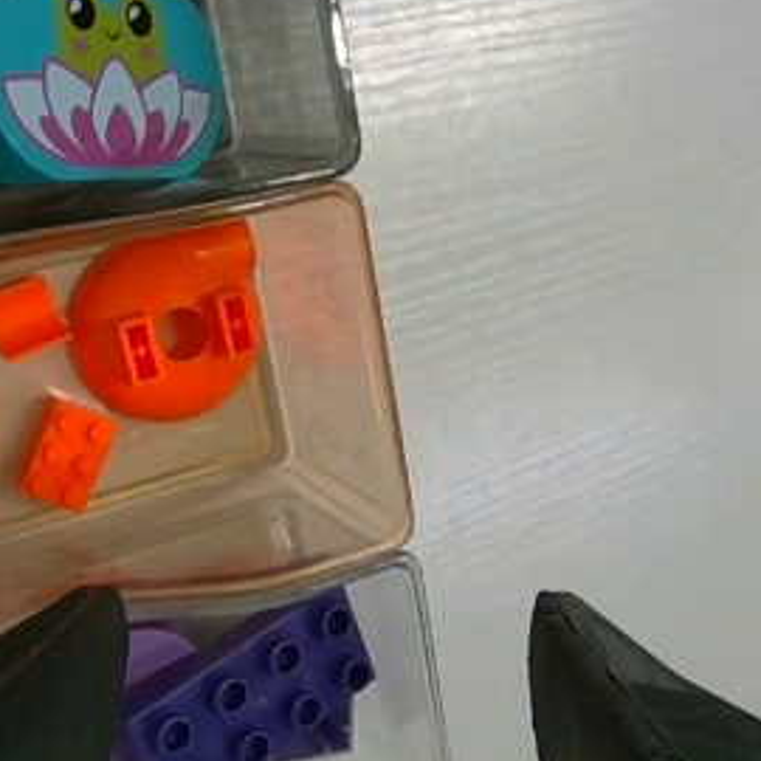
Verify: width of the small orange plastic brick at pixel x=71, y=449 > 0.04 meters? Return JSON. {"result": false}
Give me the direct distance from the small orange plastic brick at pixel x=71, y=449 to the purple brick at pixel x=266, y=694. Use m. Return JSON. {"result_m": 0.07}
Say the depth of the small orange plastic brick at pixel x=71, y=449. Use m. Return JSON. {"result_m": 0.26}
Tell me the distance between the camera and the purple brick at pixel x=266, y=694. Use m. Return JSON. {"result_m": 0.26}
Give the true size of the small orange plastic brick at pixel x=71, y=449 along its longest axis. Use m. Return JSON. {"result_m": 0.02}
